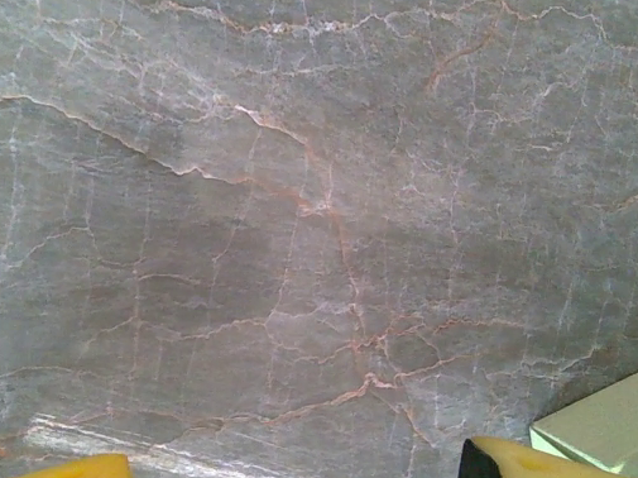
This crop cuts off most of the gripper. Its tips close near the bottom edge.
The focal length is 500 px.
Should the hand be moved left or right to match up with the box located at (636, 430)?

Right, no doubt.

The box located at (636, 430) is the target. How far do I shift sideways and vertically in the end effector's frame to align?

Go 5.2 inches to the right and 2.4 inches down.

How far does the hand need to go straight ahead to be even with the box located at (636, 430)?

Roughly 3.1 inches ahead of the tips.

